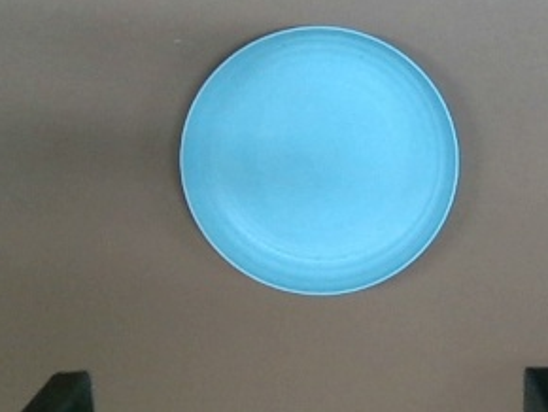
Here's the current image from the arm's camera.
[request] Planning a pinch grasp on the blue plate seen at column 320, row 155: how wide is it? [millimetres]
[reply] 201mm or so.
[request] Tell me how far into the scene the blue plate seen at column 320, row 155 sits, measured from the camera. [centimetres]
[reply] About 54cm from the camera.
